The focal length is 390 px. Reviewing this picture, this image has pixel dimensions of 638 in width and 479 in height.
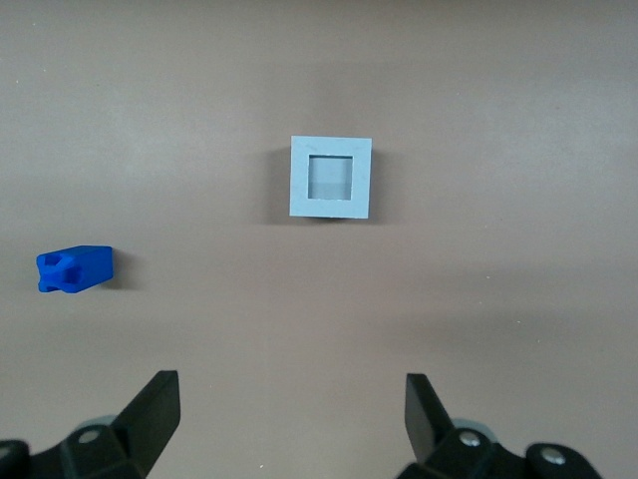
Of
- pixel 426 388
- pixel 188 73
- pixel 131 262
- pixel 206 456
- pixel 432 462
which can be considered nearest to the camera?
pixel 432 462

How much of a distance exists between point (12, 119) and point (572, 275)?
2.599ft

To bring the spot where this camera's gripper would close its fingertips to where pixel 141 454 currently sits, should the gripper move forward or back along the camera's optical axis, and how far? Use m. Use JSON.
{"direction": "back", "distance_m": 0.042}

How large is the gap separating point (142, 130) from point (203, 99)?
9.3 centimetres

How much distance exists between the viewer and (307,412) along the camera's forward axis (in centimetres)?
55.9

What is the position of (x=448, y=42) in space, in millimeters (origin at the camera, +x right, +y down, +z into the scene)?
(161, -256, 494)

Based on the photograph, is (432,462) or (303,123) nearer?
(432,462)

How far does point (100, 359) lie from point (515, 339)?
23.50 inches

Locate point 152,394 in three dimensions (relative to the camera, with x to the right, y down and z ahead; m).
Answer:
(-0.055, 0.049, 0.122)

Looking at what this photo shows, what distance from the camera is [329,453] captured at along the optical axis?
1.861ft

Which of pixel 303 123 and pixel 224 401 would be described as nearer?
pixel 303 123

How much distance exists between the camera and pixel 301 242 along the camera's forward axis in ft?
1.729

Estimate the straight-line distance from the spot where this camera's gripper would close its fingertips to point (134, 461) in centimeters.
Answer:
6.5

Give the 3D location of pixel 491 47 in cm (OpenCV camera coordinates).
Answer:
(21.9, -25.1, 49.6)

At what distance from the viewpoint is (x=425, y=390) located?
0.399 feet

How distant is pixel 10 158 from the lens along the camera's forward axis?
1.685 feet

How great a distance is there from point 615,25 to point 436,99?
9.77 inches

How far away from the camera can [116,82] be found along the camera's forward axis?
0.501 m

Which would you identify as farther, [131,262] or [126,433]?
[131,262]

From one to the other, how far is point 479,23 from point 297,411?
0.586 meters

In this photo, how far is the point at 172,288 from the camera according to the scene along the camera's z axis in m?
0.536

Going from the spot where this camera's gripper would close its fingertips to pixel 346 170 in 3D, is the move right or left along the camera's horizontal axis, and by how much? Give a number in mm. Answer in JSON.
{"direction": "right", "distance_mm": 36}

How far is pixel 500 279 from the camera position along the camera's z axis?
0.533 meters

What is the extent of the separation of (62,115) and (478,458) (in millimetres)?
608

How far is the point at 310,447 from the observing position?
0.566 m

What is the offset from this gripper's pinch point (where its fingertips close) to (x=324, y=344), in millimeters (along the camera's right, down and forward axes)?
(11, 95, 390)

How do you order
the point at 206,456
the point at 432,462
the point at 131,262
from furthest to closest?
the point at 206,456 > the point at 131,262 > the point at 432,462
